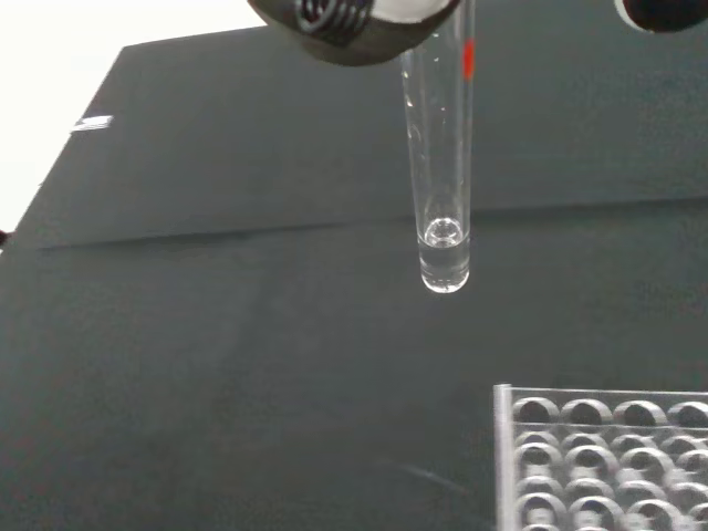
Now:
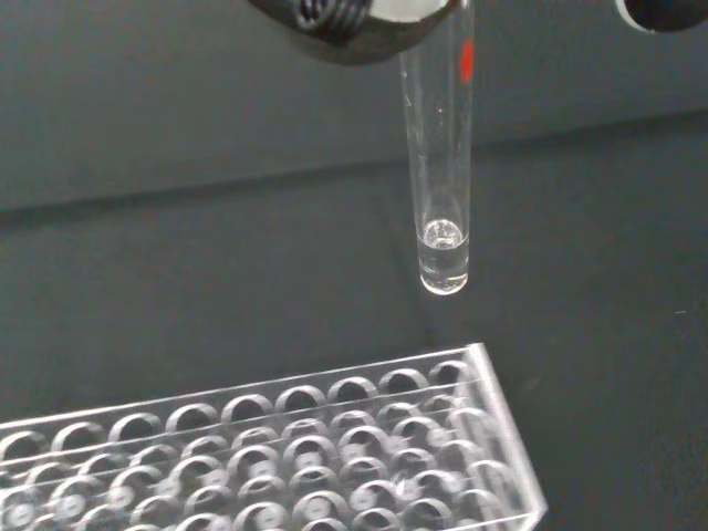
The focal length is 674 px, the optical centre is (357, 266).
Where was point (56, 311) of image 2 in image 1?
[546, 302]
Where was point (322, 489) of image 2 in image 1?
out of view
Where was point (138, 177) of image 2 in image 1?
[608, 188]
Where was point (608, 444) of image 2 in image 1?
out of view
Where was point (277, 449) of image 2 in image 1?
out of view
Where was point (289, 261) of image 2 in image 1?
out of view
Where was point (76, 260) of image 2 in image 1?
[558, 259]
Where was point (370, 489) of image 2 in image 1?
out of view
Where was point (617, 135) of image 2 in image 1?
out of view
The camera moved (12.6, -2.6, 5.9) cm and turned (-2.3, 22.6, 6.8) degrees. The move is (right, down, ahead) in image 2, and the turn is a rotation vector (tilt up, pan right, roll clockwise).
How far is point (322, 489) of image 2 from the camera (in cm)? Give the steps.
Match in image 1: out of view, so can't triangulate
Estimated depth ≈ 34.1 cm
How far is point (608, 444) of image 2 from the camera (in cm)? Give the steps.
Match in image 1: out of view, so can't triangulate
Estimated depth ≈ 36.7 cm
